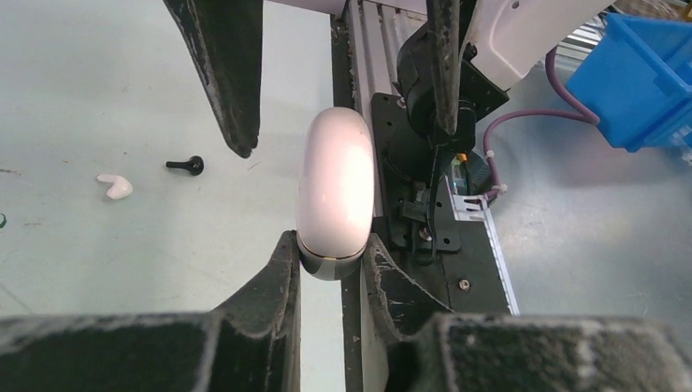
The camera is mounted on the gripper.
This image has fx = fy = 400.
Q: What is the depth value of the spot at x=90, y=50? Tell me briefly.
A: Roughly 39.7 centimeters from the viewpoint.
Q: Give me the range from the camera to the spot at x=510, y=60. Tell me briefly.
A: Around 28.3 centimeters.
Q: So is the spot at x=551, y=236 further from the camera than 20 centimeters, would you say?
A: Yes
Q: I need to know which is nearer the camera, the spot at x=271, y=276 or the spot at x=269, y=240. Tell me briefly.
A: The spot at x=271, y=276, I think.
Q: Let me know the depth of the spot at x=643, y=127. Answer in a sentence.
A: The camera is 51.2 centimeters from the spot at x=643, y=127.
Q: Calculate the distance from the spot at x=90, y=50 to the spot at x=271, y=276. Tell me briefly.
A: 41.5 centimeters
Q: I'd like to know the distance between the spot at x=643, y=127 and the spot at x=510, y=60. Tell me briefly.
A: Roughly 35.1 centimeters.
